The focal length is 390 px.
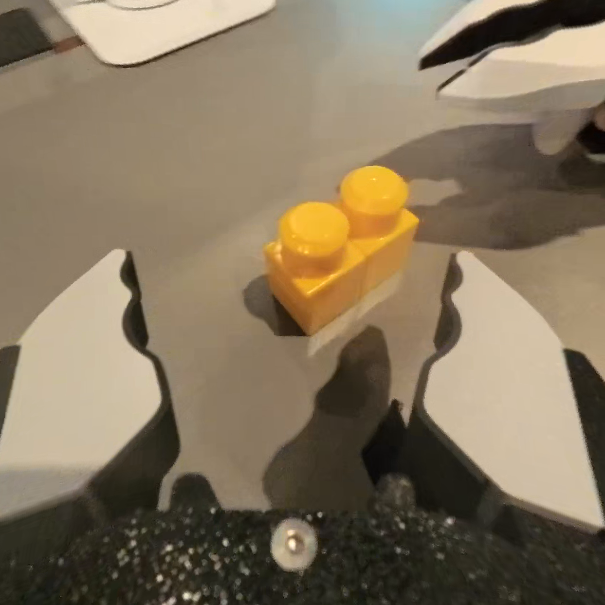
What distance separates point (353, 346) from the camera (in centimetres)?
18.5

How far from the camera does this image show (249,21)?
331mm

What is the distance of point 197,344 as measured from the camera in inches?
7.36

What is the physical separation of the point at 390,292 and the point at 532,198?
4.20 inches

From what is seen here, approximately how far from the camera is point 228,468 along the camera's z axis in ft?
0.530

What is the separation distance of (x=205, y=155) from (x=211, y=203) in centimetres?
4.3

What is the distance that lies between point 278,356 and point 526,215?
157mm

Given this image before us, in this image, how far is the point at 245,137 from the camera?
10.10 inches

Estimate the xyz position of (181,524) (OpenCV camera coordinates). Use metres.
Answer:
(-0.016, 0.029, 0.053)

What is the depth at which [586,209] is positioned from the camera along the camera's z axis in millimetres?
219

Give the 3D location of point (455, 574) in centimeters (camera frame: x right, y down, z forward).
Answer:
(1.8, 3.2, 5.1)

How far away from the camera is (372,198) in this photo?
0.498ft

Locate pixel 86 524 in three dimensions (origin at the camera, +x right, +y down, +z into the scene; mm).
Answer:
(-34, 34, 62)

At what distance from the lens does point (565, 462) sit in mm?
67

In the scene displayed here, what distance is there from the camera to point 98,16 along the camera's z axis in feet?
1.101

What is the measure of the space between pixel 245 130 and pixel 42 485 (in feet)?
0.811
